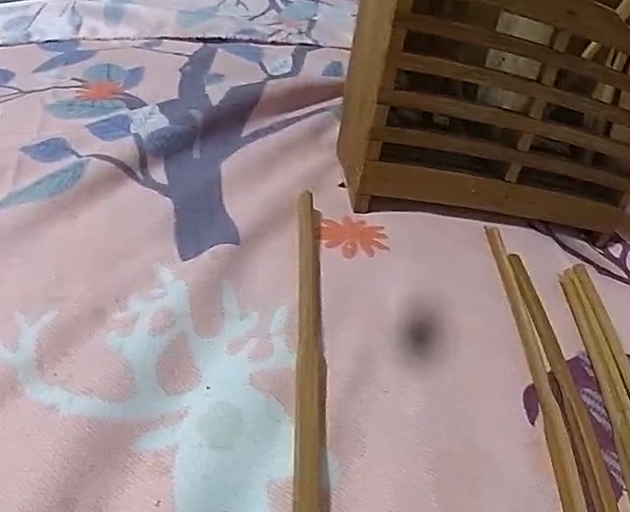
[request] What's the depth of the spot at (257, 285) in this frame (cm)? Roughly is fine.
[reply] 20
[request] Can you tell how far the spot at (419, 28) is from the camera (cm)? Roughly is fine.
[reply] 21
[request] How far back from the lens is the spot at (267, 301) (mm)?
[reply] 199
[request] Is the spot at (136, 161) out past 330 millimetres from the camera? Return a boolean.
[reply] False
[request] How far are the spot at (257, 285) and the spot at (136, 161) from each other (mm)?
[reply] 91
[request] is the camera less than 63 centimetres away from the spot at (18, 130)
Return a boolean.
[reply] True
